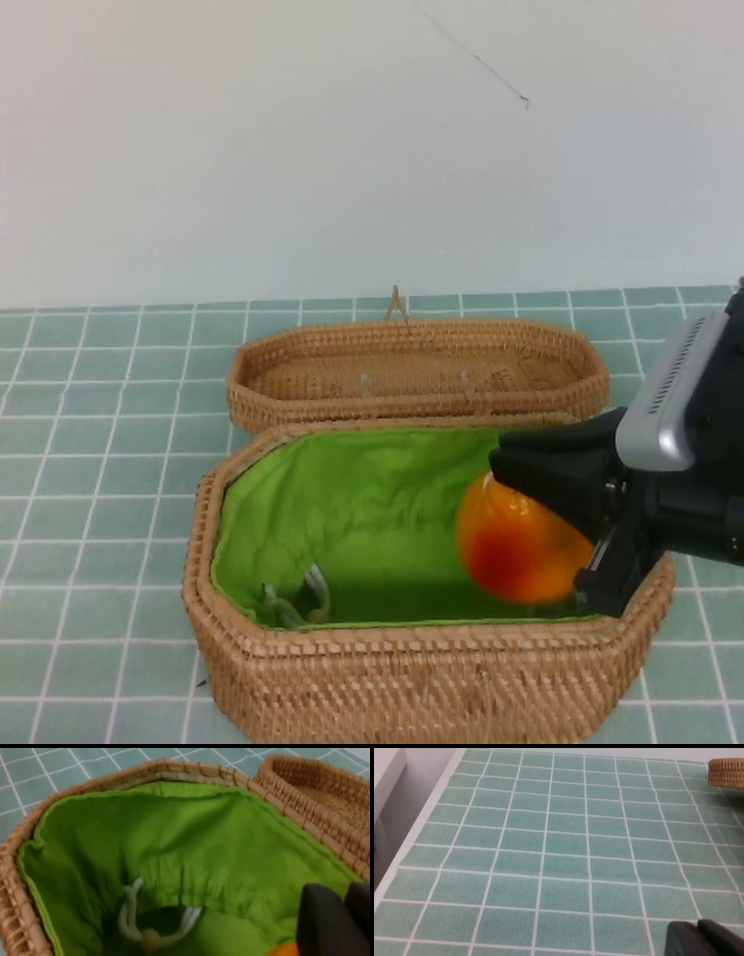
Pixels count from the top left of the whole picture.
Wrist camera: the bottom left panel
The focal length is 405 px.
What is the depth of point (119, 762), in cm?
44.1
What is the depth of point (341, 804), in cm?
37.1
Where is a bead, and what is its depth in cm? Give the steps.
Pixel: (150, 939)
Edges: (141, 940), (161, 940)
Size in the image = 161 − 141 = 20 px
Physical size ≈ 1.3 cm
Distance from the camera = focal length × physical size ÷ size in the image = 405 × 1.3 ÷ 20 = 26.3 cm
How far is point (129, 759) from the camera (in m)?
0.445
